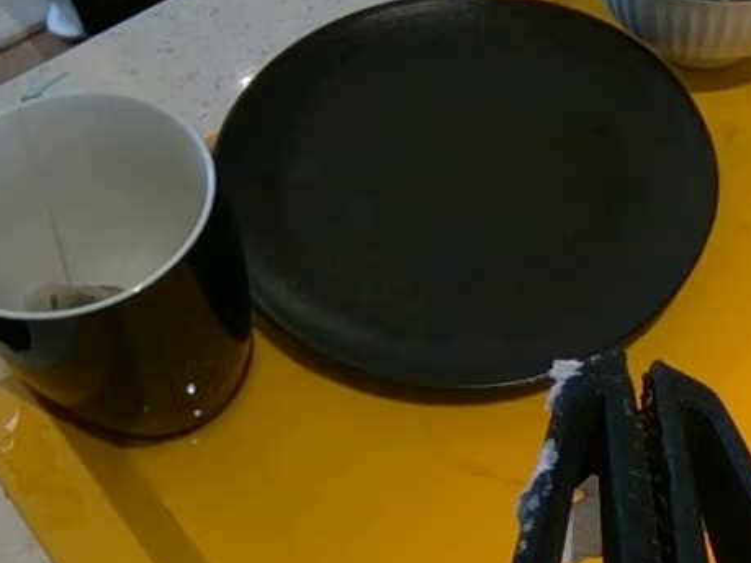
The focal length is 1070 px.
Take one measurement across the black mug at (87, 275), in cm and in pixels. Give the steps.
Real size ≈ 8.7 cm
Endpoints: (4, 359), (210, 153)
Size in pixels = √((210 - 4)² + (359 - 153)²) = 291 px
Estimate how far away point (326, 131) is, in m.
0.443
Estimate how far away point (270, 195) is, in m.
0.425
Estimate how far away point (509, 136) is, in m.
0.450
